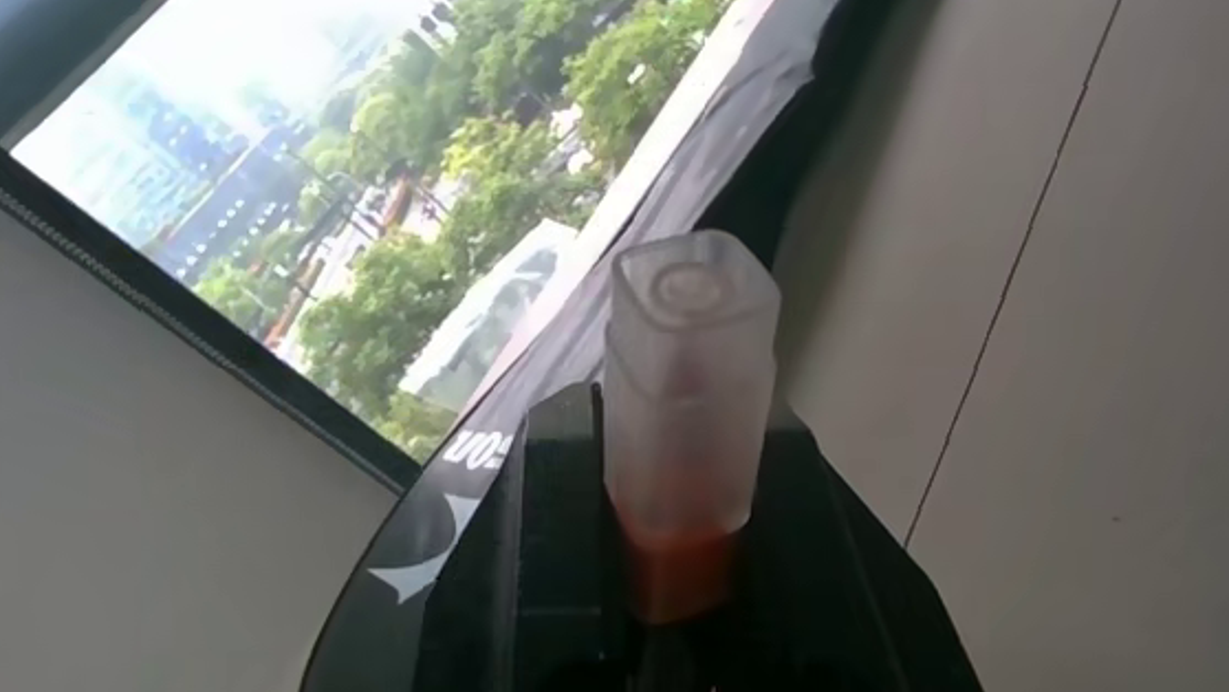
depth from camera for the orange pen 6.3cm.
Next: overall length of the orange pen. 3.0cm.
The orange pen — how wide is it in reality? 1.2cm.
